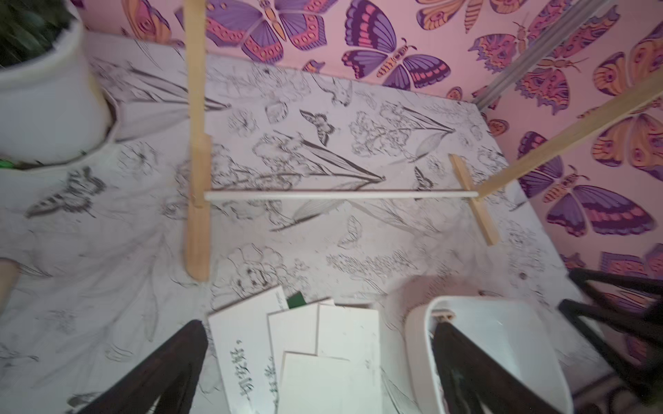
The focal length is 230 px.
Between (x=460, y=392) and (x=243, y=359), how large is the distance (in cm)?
28.1

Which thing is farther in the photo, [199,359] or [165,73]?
[165,73]

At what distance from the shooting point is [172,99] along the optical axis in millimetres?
414

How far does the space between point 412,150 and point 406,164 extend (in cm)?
5.3

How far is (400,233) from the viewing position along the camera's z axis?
1.504 feet

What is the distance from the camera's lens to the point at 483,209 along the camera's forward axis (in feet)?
1.81

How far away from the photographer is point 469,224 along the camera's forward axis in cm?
53.4

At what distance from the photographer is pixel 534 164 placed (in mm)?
440

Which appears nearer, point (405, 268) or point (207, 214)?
point (207, 214)

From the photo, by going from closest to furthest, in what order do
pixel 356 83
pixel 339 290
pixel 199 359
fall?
pixel 199 359
pixel 339 290
pixel 356 83

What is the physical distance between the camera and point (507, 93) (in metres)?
0.74

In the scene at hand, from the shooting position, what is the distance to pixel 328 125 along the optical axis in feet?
1.69

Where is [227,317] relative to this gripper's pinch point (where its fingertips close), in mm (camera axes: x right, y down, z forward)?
(-121, 88, 205)

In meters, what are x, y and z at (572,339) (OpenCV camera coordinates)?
(0.529, 0.269, 0.487)

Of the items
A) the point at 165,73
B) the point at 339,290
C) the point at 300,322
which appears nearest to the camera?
the point at 300,322

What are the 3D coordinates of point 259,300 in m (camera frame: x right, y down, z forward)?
(-0.085, 0.127, 0.322)

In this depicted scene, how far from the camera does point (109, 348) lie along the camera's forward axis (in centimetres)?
25.8

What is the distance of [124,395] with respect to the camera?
6.1 cm

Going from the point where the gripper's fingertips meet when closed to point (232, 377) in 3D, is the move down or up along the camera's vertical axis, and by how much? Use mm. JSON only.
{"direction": "down", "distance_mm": 146}

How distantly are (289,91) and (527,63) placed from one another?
703 mm

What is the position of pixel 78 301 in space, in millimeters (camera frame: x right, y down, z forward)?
(-277, 106, 265)

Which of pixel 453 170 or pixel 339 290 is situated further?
pixel 453 170

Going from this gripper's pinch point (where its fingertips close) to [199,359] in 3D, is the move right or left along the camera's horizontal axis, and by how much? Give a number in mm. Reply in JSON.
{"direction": "left", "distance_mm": 48}

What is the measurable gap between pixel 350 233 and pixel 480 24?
60.3 centimetres

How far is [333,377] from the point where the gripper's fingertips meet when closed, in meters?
0.28

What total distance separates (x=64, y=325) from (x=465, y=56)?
946 millimetres

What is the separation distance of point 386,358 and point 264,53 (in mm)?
624
